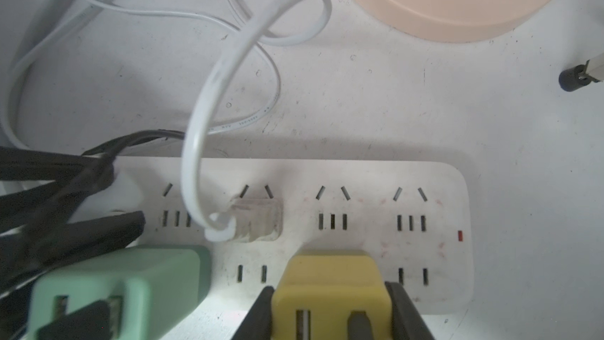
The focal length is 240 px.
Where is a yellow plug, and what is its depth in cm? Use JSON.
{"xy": [332, 284], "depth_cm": 8.7}
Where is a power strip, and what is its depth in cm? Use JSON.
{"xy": [391, 209], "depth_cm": 13.7}
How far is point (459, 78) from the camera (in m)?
0.178
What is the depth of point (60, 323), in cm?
7.7
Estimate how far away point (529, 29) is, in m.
0.183
